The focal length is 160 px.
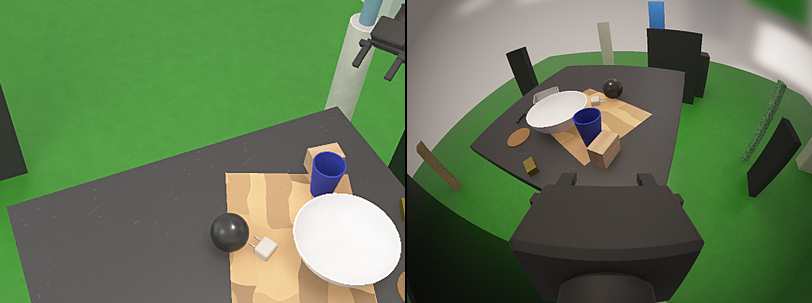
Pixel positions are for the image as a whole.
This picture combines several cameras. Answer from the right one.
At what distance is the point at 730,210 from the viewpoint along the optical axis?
1.007 meters

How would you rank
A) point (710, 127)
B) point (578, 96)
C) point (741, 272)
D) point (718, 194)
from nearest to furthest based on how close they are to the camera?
point (578, 96) → point (741, 272) → point (718, 194) → point (710, 127)

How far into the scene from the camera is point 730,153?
137.1 cm

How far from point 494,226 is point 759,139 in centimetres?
253.9

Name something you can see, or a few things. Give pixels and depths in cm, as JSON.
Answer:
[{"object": "bowl", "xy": [556, 112], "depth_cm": 54.6}, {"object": "ball", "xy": [612, 88], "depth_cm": 52.5}, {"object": "block", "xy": [604, 149], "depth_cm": 34.2}, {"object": "coaster", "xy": [518, 137], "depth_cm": 49.6}, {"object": "charger", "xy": [596, 101], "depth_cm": 54.2}, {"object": "cup", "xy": [589, 128], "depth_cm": 36.0}]

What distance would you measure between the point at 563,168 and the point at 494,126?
1.552 ft

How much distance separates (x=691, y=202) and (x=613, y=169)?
105.1 centimetres

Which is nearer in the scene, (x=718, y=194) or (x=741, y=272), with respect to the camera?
(x=741, y=272)

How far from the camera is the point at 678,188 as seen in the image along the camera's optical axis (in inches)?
48.43

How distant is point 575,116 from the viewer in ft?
1.255

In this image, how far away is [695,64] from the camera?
5.191 ft

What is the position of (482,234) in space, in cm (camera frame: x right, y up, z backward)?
(-60.1, -39.2, -53.8)

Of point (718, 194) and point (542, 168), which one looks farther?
point (718, 194)

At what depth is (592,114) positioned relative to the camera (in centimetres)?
40.0

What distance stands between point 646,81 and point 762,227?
4.750ft

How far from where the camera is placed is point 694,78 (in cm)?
170.8

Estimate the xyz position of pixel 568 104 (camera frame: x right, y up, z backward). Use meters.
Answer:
(-0.143, 0.165, -0.546)

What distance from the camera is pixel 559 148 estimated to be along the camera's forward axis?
437mm
